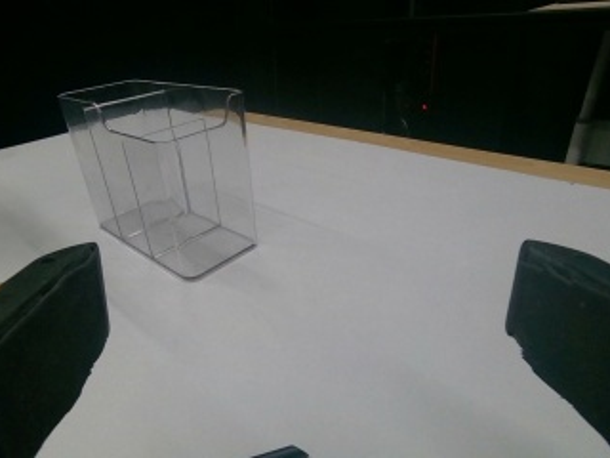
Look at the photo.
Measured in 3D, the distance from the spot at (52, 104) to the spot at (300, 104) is 1.068m.
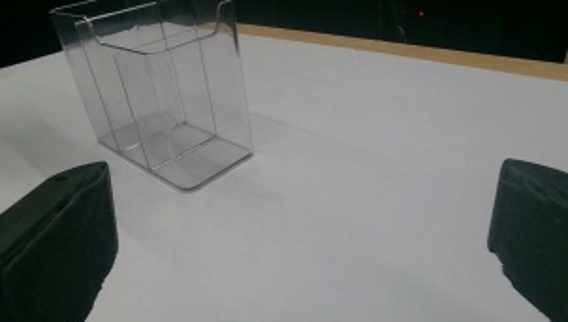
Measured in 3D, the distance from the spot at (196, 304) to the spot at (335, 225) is 0.079m.
